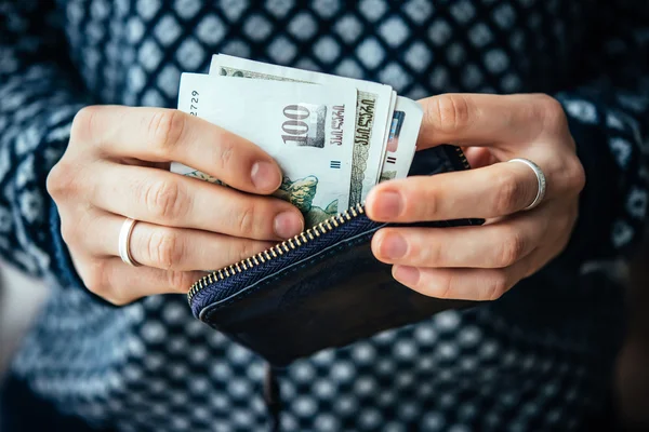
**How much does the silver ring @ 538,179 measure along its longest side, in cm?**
about 1.9 centimetres

